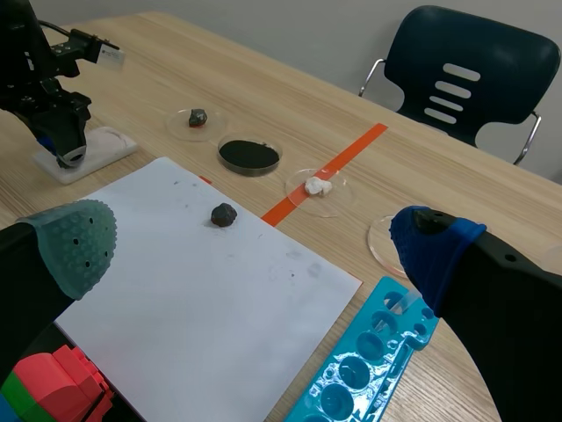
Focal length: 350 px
Along the camera's depth axis, how much farther is the spot at [450, 18] than the spot at [239, 145] in centimeters? Round it. Tell me briefly.
Looks like 43 centimeters.
Along the camera's depth axis, how much farther is the spot at [119, 194] than the spot at [320, 329] in centimeters? Round it. Tell me briefly.
Looks like 8 centimeters.
Along the camera's depth axis, how much farther is the spot at [514, 28] than the spot at [301, 378] in centimeters? Round it. Tell me briefly.
Looks like 59 centimeters.
distance from the spot at [320, 329] to the spot at [239, 145] in centimeters? Round it. Tell me briefly.
Somewhere around 28 centimeters.
Could you check if the spot at [486, 365] is closer to the camera than 5 centimeters? Reply YES or NO.
NO
How far is the spot at [514, 28] located from the spot at [301, 378] in centimeters? Round it. Answer in a sentence.
I get 101 centimeters.
Say how far the spot at [486, 365] is from the spot at [119, 194]. Measure in centimeters. Round it. Tell me briefly.
Close to 39 centimeters.
